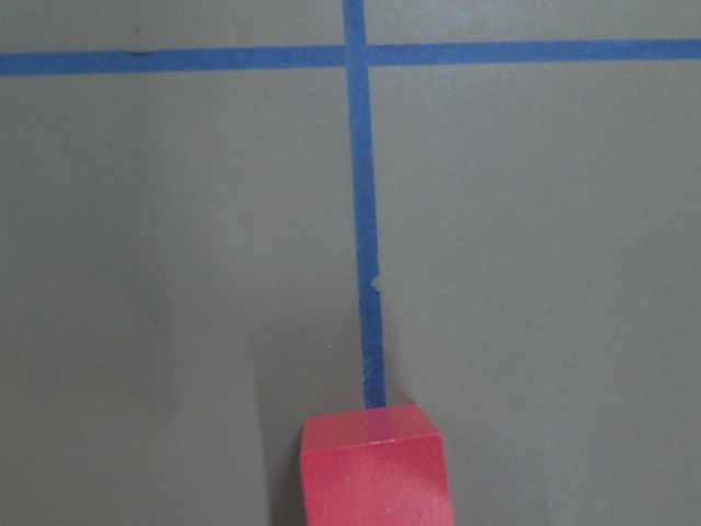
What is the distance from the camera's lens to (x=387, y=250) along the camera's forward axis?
229 mm

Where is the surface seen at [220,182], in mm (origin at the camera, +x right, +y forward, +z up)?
(-58, 226, 37)

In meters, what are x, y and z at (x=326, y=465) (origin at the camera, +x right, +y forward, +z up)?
(-0.008, 0.175, -0.069)

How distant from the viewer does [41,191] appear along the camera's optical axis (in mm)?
222

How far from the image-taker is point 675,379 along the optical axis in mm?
233

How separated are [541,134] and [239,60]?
0.466 feet

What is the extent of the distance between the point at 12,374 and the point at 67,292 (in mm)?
42

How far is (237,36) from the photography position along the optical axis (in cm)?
22.9

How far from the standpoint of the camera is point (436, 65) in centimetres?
23.4

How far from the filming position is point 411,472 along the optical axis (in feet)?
0.579

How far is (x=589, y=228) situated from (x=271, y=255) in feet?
0.480

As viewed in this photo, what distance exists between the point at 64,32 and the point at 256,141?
0.098m

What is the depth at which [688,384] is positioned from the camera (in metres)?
0.233

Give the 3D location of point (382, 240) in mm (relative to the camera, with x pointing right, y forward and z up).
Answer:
(15, 229, 11)

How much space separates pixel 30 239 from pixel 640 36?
0.294 meters

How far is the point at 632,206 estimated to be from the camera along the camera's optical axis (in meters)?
0.236

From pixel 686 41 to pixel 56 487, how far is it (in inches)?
13.80

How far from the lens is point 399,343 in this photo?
22.7cm

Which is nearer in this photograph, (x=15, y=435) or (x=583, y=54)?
(x=15, y=435)
